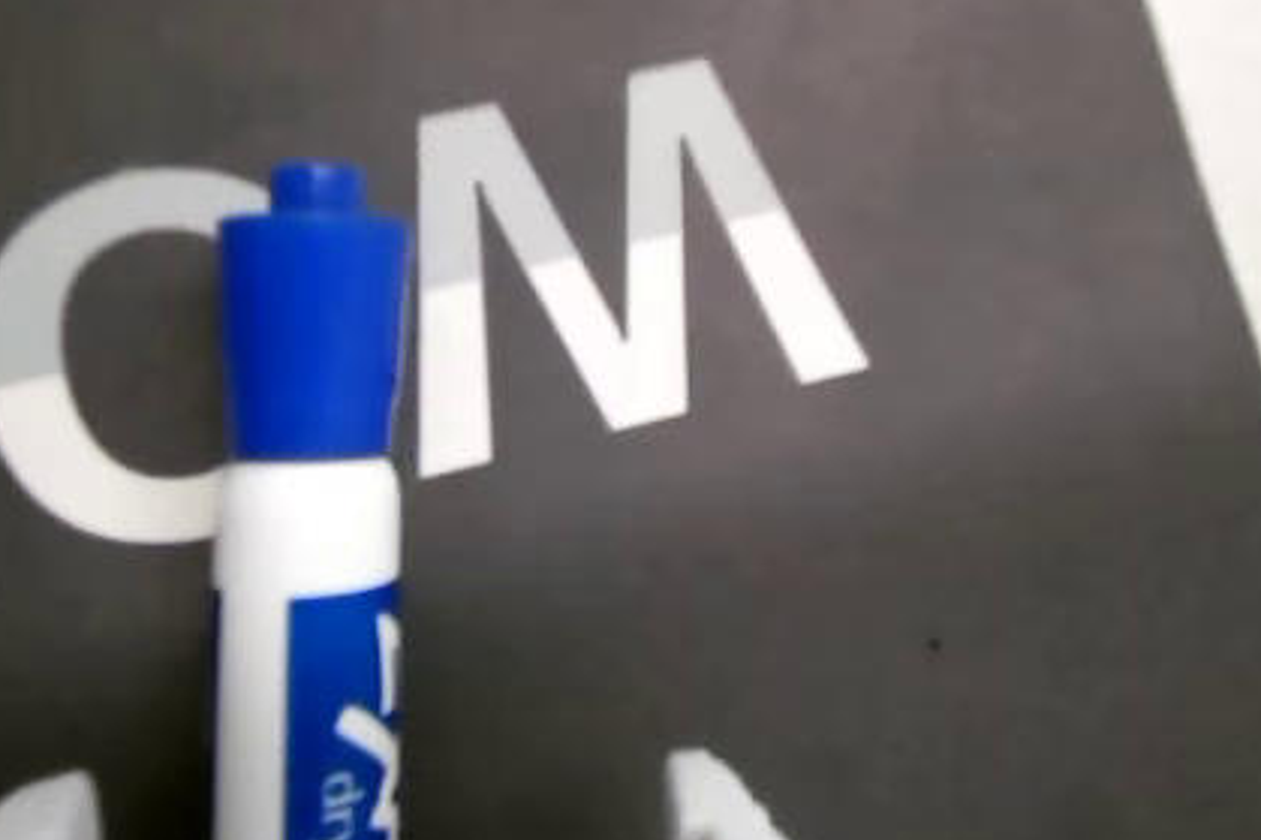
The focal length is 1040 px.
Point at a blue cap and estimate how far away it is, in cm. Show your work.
Position in the image: (311, 269)
Endpoints: (312, 164), (312, 459)
Span in the image = 459 - 164 = 295 px
True span ≈ 2.8 cm
Distance = focal length × true span / span in the image = 1040 × 2.8 / 295 = 9.9 cm
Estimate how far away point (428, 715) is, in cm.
11.1
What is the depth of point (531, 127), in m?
0.12
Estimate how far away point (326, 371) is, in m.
0.10
